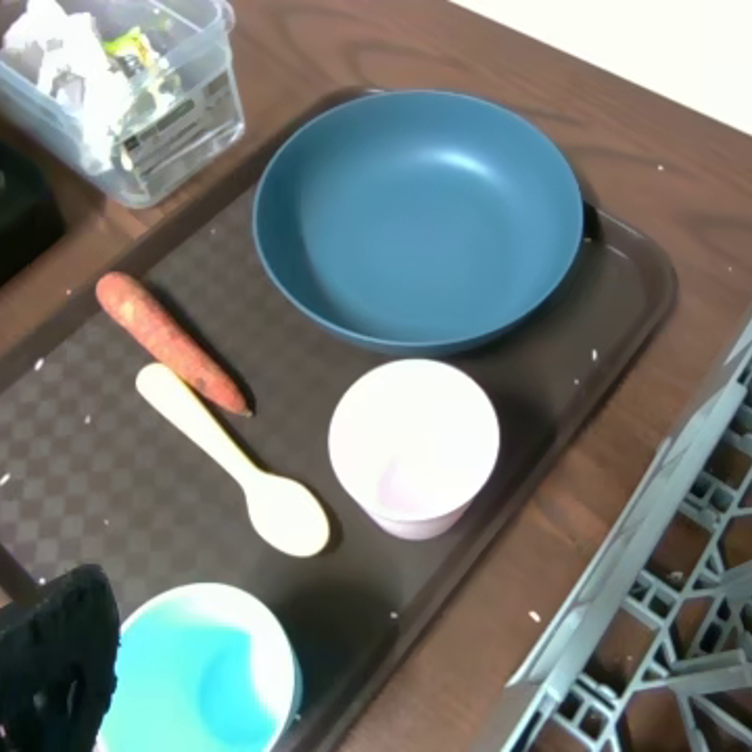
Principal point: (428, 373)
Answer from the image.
**position of the pinkish-white cup wrt camera, x right, y down, z forward, units mm?**
(-6, 28, 306)

